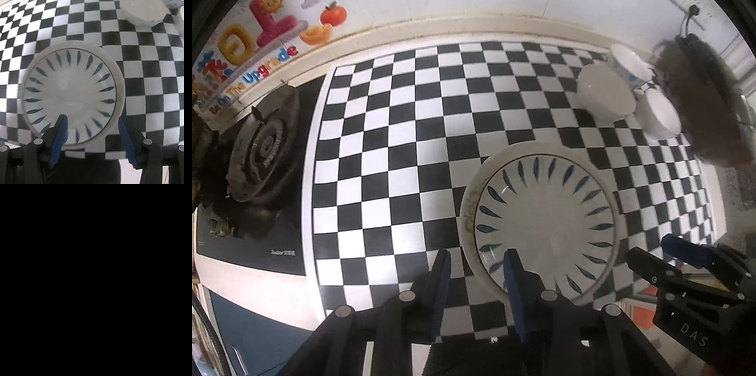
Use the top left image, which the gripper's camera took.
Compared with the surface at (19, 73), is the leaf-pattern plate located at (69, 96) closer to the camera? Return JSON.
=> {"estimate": true}
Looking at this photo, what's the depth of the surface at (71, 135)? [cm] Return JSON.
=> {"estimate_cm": 20.6}
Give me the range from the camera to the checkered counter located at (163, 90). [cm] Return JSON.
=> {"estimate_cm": 22.5}
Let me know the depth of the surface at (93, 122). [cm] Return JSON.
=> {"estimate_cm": 20.6}
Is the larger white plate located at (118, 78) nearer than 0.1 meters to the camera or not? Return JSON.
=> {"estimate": false}
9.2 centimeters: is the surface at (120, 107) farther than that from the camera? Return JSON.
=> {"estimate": true}
